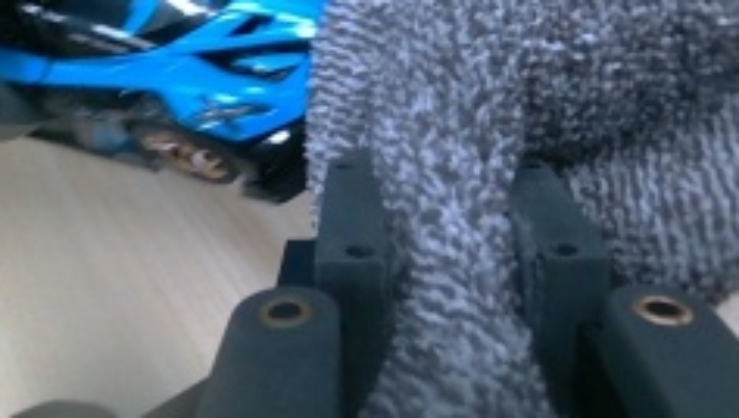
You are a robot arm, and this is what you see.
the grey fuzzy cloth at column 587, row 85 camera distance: 9.3 centimeters
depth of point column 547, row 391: 7.6 centimeters
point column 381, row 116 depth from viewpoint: 9.6 centimeters
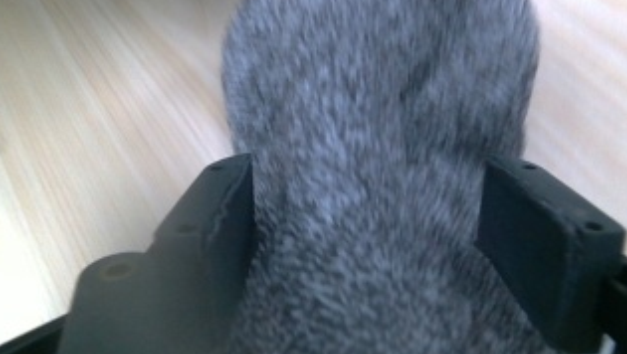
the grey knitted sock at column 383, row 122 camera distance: 13.8 centimeters
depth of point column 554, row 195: 7.8 centimeters
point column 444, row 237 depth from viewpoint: 11.4 centimeters
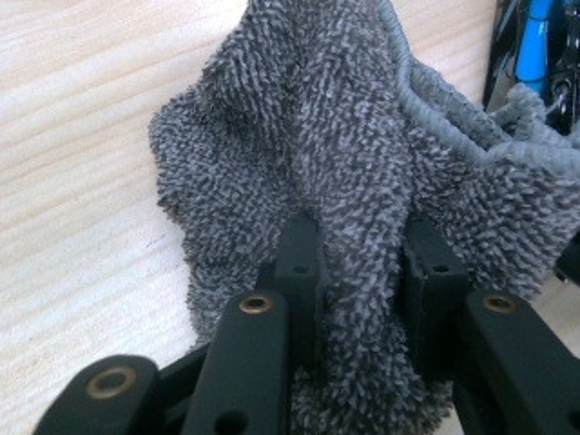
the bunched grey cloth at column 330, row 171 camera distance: 8.5 centimeters
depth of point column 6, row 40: 15.3 centimeters
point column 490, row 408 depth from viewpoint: 5.9 centimeters
